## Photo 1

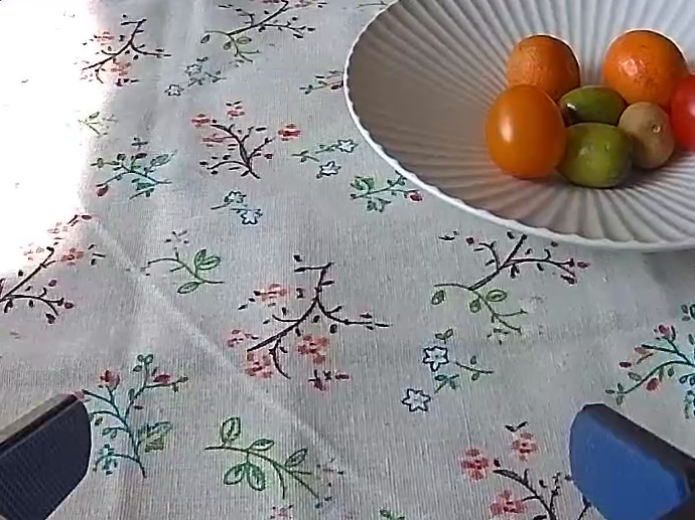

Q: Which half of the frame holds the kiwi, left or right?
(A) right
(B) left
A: A
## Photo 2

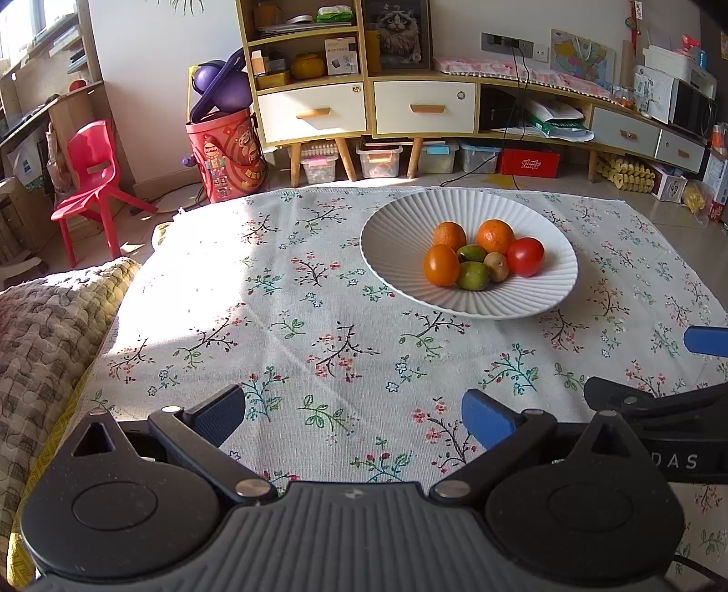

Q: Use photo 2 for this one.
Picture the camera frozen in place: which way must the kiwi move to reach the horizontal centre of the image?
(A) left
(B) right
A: A
